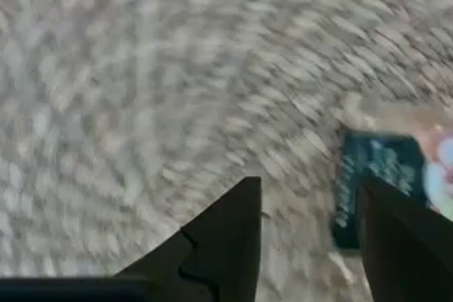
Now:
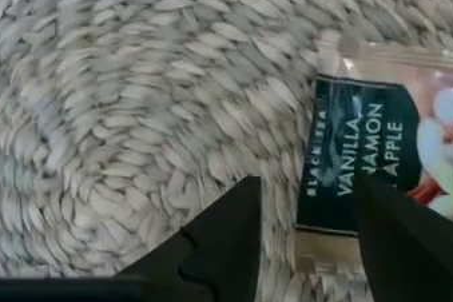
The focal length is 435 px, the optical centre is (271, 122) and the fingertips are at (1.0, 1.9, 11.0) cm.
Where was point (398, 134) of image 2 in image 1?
[411, 176]
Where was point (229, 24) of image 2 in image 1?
[271, 87]
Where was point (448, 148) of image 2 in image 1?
[450, 187]
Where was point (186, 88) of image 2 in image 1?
[238, 139]
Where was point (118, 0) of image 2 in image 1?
[182, 68]
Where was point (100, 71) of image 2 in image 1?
[167, 125]
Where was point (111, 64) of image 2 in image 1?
[176, 119]
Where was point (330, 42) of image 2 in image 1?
[354, 101]
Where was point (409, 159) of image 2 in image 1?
[418, 195]
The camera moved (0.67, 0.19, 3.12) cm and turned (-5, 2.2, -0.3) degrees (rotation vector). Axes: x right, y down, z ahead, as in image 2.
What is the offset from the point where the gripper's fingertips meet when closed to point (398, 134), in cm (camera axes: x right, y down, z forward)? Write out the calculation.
In image 1: (411, 176)
Lens distortion: small
With the camera's turn undone = (411, 176) rotated by (5, -2.2, 0.3) degrees = (392, 138)
Disparity in x = 392 - 398 = -6 px, too small to triangulate
Estimated depth ≈ 11.1 cm
Right of the camera = (x - centre x) × depth / focal length = (398 - 271) × 11.1 / 435 = 3.2 cm
Down from the camera = (y - centre y) × depth / focal length = (134 - 122) × 11.1 / 435 = 0.3 cm
From the fingertips = (right, down, depth) - fingertips = (3.2, 0.3, 11.1) - (1.0, 1.9, 11.0) = (2.2, -1.6, 0.1) cm
If I closed now, would that point be between the fingertips? maybe
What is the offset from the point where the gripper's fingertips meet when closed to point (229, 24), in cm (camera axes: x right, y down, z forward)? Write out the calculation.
In image 1: (271, 87)
Lens distortion: small
With the camera's turn undone = (271, 87) rotated by (5, -2.2, 0.3) degrees = (254, 48)
Disparity in x = 254 - 229 = 25 px
Pixels from centre = 254 - 271 = -17 px
Depth = (focal length × move right - pixels from centre × move ahead) / disparity = (435 × 0.67 - (-17) × 3.12) / 25 = (291.45 - (-53.04)) / 25 = 344.49 / 25 = 13.8 cm
Right of the camera = (x - centre x) × depth / focal length = (229 - 271) × 13.8 / 435 = -1.3 cm
Down from the camera = (y - centre y) × depth / focal length = (24 - 122) × 13.8 / 435 = -3.1 cm
From the fingertips = (right, down, depth) - fingertips = (-1.3, -3.1, 13.8) - (1.0, 1.9, 11.0) = (-2.3, -5.0, 2.8) cm
If I closed now, would that point be between the fingertips? no
